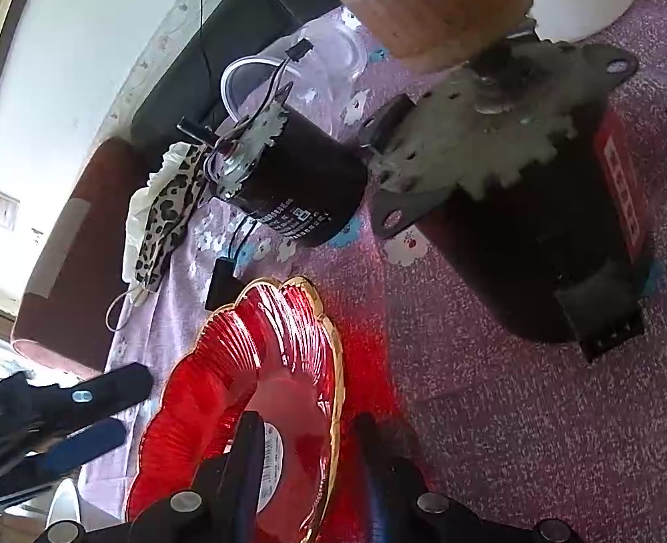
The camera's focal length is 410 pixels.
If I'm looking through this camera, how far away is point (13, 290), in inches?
95.0
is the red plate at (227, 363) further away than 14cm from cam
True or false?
true
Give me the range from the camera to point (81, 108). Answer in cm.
145.8
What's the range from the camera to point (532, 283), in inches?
3.2
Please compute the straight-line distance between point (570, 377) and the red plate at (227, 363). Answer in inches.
6.1
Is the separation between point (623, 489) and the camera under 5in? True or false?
true
